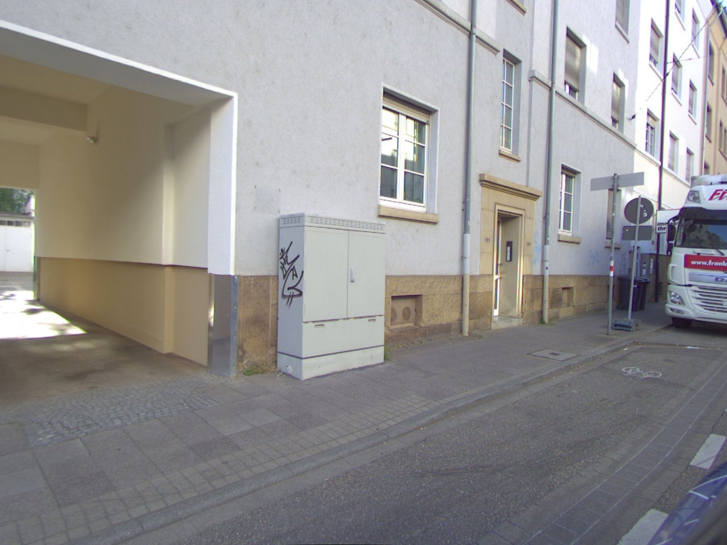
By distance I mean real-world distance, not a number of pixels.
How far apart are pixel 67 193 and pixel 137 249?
4.53 m

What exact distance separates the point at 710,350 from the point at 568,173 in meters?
5.72

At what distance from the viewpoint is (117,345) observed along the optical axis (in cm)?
645

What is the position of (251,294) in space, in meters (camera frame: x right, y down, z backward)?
(-1.30, 0.25, -5.20)

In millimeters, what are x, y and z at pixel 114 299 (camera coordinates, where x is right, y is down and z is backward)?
(-4405, 457, -7776)

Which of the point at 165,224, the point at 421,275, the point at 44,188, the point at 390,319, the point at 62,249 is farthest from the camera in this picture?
the point at 44,188

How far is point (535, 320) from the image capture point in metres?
10.7

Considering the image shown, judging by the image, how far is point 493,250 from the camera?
9.21 metres

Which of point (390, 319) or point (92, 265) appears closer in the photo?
point (390, 319)

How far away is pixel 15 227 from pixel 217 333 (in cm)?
2532

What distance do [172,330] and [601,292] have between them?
12.4 meters

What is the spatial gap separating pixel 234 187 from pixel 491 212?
5741 millimetres

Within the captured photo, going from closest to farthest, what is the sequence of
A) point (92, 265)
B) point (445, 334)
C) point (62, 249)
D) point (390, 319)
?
point (390, 319) → point (445, 334) → point (92, 265) → point (62, 249)

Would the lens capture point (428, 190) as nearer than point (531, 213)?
Yes

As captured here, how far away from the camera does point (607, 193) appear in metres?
14.0

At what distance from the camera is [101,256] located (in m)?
8.04

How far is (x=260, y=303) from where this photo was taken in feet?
17.3

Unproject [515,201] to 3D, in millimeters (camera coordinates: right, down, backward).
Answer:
(3238, -1458, -9796)

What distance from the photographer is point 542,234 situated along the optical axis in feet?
35.7

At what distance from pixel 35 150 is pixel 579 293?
15.3m

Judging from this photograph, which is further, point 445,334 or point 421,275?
point 445,334

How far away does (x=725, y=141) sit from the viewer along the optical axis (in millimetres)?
30054

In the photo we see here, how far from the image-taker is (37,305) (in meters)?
10.8
